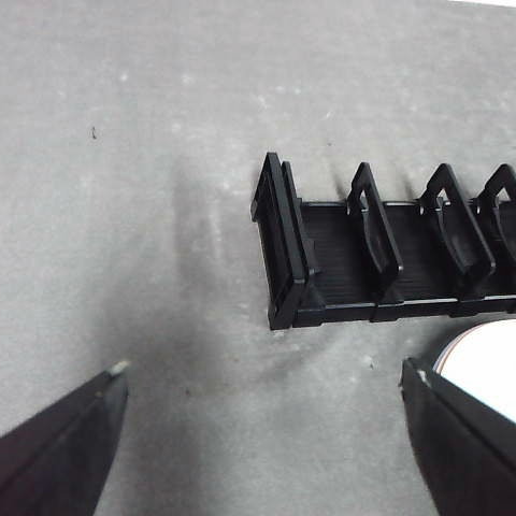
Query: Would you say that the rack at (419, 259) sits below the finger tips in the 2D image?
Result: No.
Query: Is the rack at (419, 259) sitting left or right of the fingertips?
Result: For the rack at (419, 259), it's right.
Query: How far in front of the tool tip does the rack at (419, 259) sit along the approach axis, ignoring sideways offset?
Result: Estimated 303 mm.
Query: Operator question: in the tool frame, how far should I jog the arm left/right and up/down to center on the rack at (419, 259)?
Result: The gripper should go 136 mm right and 82 mm down.
